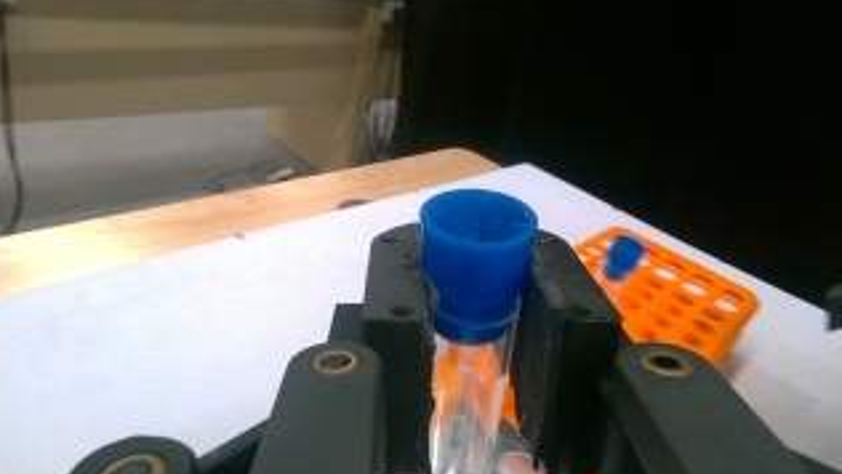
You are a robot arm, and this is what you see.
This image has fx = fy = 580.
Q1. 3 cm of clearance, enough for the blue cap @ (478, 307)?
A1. yes

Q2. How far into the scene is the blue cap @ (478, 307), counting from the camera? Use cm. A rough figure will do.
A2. 10 cm

